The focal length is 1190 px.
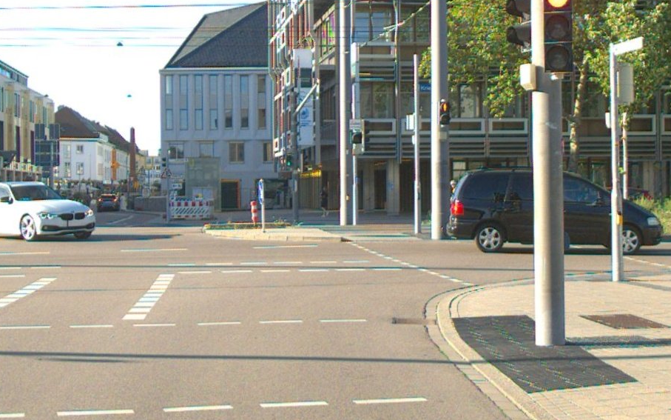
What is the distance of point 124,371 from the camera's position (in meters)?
9.75

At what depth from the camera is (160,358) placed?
10.5m

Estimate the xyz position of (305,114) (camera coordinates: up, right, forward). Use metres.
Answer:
(5.09, -1.65, 66.86)

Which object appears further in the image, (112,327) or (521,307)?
(521,307)

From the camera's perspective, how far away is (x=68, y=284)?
59.3 feet

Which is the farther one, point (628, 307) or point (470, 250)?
point (470, 250)

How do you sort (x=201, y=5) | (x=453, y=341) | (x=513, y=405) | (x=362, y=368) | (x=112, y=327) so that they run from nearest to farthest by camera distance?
1. (x=513, y=405)
2. (x=362, y=368)
3. (x=453, y=341)
4. (x=112, y=327)
5. (x=201, y=5)

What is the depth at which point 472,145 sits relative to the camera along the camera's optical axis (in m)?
67.5

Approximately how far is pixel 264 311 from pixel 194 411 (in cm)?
631

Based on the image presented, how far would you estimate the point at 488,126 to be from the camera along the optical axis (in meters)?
66.8

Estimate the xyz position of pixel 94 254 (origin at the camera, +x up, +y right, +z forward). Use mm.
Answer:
(-896, -5074, 25012)

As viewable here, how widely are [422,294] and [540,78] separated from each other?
1922 inches

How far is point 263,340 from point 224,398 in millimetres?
3098

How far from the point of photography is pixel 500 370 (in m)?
9.97

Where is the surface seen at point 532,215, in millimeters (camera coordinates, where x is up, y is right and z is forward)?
(-97, 4172, 25509)

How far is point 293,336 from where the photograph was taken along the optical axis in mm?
11957

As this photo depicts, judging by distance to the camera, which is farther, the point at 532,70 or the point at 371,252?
the point at 532,70

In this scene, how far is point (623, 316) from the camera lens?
1361 centimetres

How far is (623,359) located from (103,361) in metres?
4.47

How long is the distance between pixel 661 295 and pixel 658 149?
54.4 m

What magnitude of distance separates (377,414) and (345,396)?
0.68m

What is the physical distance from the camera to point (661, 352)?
34.9 ft

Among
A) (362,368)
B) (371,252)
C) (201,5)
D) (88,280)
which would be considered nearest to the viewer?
(362,368)
